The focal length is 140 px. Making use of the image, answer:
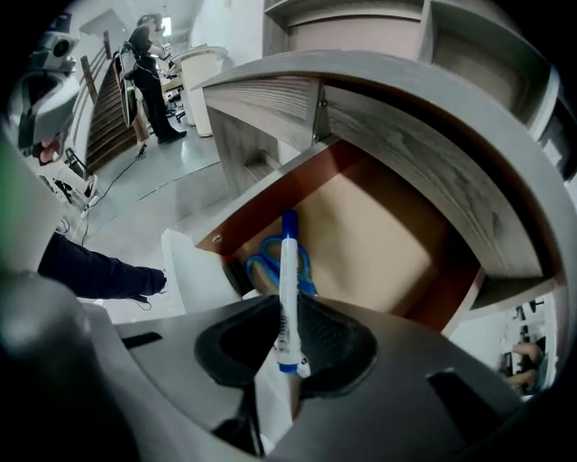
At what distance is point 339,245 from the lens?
0.128 m

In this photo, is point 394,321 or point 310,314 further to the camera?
point 310,314

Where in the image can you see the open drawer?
(389,244)

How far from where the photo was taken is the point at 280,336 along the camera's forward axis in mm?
92

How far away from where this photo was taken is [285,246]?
0.118 metres

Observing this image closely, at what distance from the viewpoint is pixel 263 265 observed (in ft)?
0.423

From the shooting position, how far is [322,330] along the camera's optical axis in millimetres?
73

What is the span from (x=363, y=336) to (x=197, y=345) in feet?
0.244

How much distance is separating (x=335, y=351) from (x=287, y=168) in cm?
13.0

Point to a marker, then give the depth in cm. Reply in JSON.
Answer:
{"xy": [288, 289], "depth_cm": 10.5}

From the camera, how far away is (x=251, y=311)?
0.247 feet

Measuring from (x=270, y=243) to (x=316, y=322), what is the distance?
0.273 ft

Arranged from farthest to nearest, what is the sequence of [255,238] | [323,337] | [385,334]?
[255,238]
[323,337]
[385,334]

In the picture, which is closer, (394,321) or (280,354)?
(394,321)

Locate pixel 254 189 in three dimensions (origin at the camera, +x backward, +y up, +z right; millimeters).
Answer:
(-107, 34, -28)

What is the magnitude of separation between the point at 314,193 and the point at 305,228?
40 mm

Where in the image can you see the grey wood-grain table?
(406, 108)

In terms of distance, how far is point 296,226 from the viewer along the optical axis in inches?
4.84

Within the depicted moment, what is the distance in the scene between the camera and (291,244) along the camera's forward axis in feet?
0.389

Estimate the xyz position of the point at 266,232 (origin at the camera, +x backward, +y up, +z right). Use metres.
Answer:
(-0.145, -0.002, -0.024)
